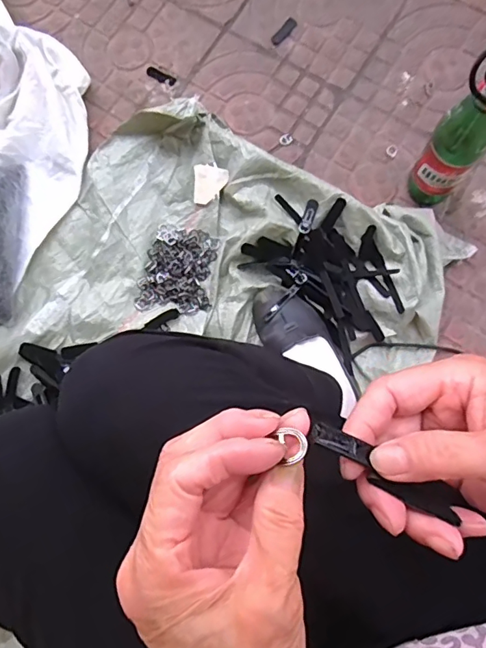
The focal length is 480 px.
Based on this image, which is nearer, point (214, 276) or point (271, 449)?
point (271, 449)

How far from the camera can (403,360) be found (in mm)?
720

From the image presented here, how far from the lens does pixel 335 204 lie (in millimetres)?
730

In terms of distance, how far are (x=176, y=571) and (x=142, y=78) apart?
0.833 metres

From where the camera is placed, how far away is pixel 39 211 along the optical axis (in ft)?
2.545

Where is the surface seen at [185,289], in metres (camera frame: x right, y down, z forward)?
(-0.090, -0.054, 0.756)

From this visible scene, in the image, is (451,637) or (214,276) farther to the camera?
(214,276)

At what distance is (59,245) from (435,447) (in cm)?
69.4

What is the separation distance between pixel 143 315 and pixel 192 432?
546 mm

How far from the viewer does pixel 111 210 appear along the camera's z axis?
0.763 m

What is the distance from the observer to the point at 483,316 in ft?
2.416

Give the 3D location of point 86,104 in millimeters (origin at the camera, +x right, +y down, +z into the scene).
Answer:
(-265, -370, 817)

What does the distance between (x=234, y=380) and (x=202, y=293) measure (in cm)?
44.3

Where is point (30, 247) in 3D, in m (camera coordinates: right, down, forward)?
(-0.334, -0.120, 0.759)

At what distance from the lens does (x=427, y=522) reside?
22.4 cm

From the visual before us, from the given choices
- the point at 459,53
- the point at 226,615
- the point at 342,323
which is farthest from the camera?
the point at 459,53

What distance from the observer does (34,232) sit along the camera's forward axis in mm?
767

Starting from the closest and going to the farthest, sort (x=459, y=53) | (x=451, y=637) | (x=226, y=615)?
(x=226, y=615) → (x=451, y=637) → (x=459, y=53)

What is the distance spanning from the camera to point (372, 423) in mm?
237

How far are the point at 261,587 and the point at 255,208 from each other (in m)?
0.621

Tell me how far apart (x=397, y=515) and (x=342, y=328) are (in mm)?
506

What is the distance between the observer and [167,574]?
0.190m

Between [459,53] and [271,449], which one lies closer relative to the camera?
[271,449]
